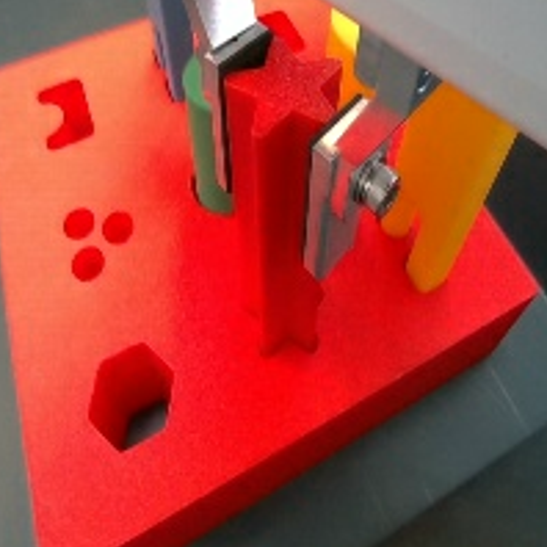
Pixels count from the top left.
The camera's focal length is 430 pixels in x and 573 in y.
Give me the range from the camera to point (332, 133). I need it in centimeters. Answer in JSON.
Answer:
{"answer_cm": 11.4}
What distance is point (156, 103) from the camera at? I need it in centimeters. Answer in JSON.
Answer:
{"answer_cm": 24.9}
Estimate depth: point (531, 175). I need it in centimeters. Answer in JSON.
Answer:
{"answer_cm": 26.2}
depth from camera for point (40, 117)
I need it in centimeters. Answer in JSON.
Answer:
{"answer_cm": 24.2}
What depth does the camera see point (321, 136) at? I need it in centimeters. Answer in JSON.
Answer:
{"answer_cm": 11.5}
